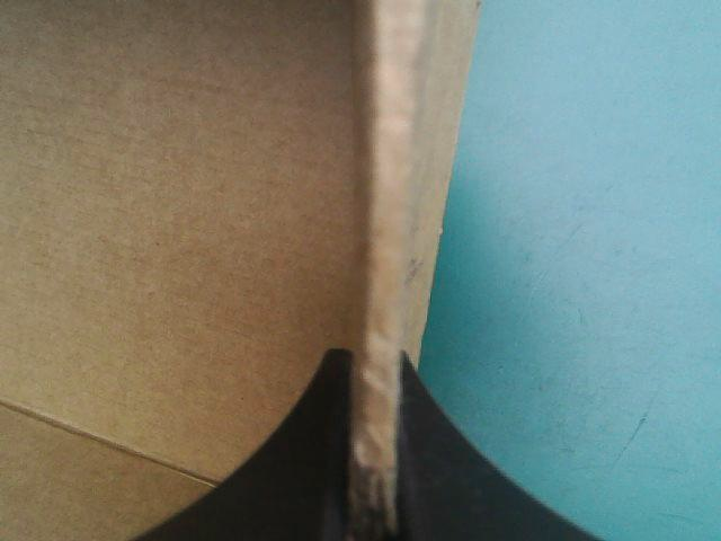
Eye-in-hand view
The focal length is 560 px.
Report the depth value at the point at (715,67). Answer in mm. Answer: 275mm.
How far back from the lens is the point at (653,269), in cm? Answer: 27.5cm.
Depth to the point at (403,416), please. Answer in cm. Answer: 9.0cm.
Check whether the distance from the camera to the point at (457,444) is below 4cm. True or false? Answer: False.
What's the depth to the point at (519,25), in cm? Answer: 29.7cm.
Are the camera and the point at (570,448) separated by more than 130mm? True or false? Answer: True.
